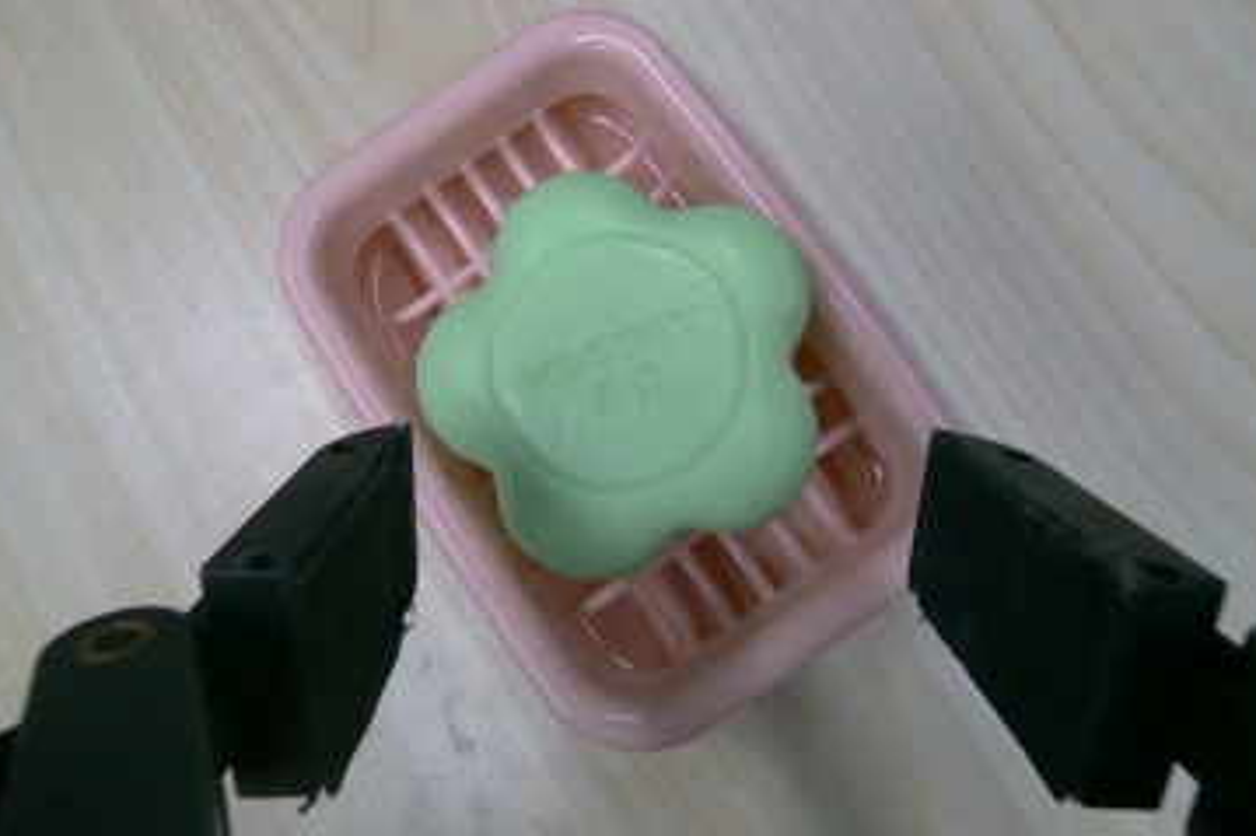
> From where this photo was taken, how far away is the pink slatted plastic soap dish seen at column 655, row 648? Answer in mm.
Estimated at 143 mm.
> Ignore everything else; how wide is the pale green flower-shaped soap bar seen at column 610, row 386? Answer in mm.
About 59 mm, judging by the image.
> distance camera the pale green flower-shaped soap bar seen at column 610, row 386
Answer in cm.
11.4 cm, roughly.
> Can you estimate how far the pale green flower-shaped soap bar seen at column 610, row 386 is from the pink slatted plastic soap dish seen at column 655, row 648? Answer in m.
Around 0.058 m, point to point.
